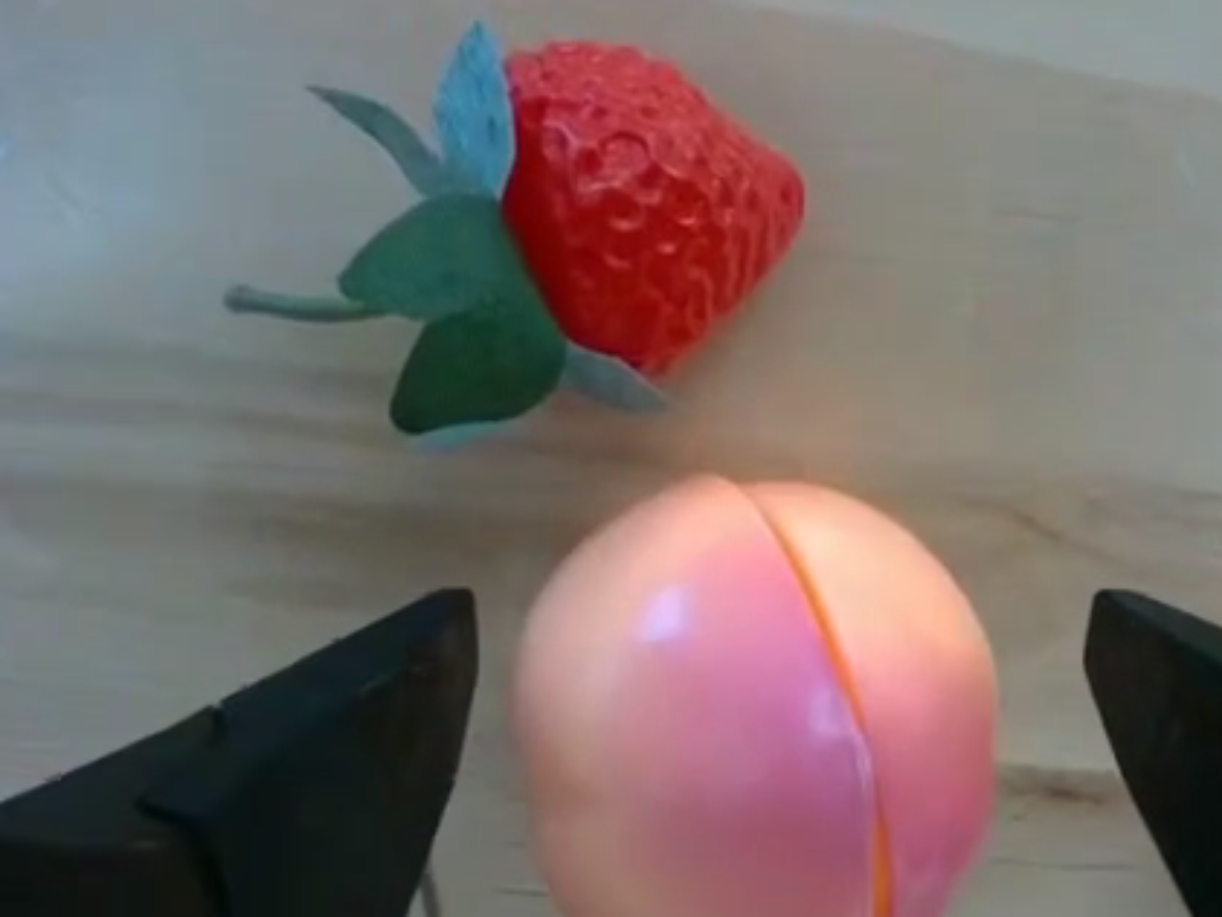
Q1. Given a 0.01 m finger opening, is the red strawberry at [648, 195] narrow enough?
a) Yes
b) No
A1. b

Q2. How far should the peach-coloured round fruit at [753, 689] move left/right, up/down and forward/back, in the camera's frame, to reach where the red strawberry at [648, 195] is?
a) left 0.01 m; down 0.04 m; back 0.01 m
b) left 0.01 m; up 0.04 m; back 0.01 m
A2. b

